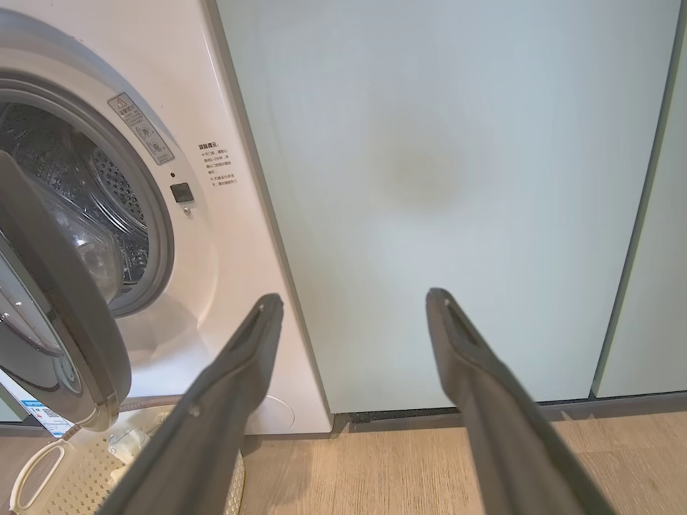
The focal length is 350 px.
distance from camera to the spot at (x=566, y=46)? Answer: 30.3 cm
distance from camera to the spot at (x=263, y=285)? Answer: 46.0 cm
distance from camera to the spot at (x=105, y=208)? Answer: 44.4 cm
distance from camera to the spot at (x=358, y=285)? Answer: 44.8 cm
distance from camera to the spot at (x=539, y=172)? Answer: 36.2 cm
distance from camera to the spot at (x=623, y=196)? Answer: 36.8 cm
